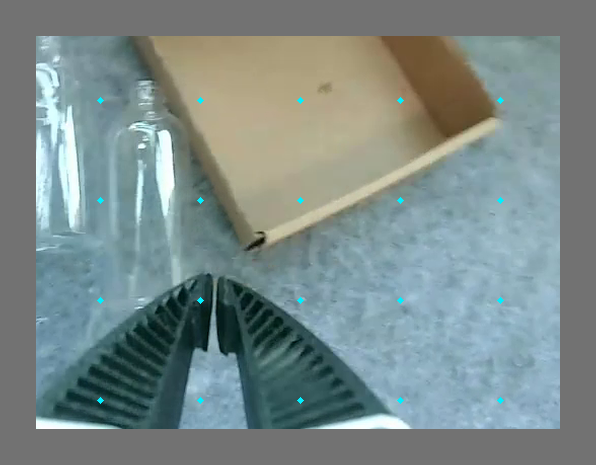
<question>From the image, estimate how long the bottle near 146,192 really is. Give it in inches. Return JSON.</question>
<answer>{"result_in": 4.7}</answer>
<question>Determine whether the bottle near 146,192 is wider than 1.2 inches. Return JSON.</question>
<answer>{"result": true}</answer>
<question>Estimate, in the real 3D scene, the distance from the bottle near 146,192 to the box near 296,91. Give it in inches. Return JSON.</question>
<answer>{"result_in": 4.2}</answer>
